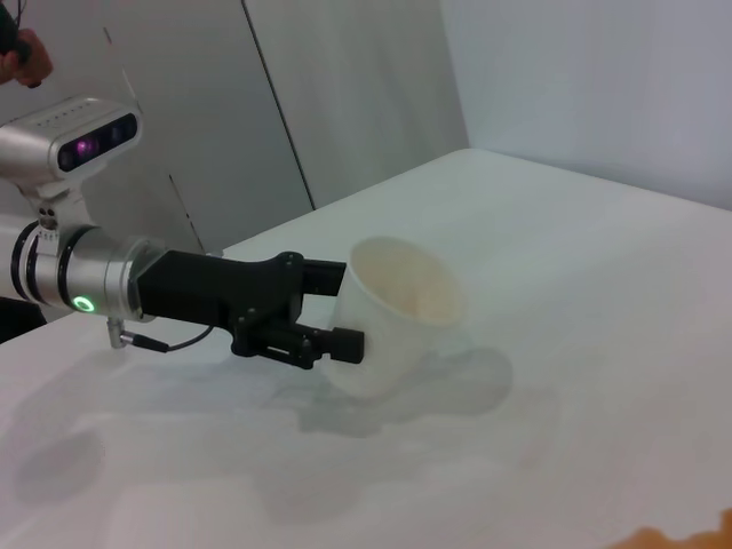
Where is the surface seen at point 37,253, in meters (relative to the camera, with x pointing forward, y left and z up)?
(0.417, 0.201, 0.014)

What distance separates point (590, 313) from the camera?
1.616 feet

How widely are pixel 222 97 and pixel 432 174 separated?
1546 mm

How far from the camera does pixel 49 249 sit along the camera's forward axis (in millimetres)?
415

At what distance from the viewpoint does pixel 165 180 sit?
224.7 centimetres

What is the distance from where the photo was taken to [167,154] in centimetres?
221.8

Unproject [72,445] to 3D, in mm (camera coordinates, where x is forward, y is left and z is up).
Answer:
(505, 217, -122)

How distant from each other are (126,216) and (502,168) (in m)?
1.746

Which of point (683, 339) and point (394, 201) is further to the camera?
point (394, 201)

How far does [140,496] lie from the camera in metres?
0.437

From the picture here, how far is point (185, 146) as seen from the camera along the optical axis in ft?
7.296

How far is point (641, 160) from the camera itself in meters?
0.646

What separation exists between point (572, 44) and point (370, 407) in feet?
1.357

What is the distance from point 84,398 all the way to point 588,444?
39.2 centimetres

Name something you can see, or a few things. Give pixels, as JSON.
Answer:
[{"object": "cup", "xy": [395, 315]}]

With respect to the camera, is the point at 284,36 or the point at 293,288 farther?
the point at 284,36

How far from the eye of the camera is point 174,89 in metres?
2.152

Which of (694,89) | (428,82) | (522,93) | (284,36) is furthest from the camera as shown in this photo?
(284,36)
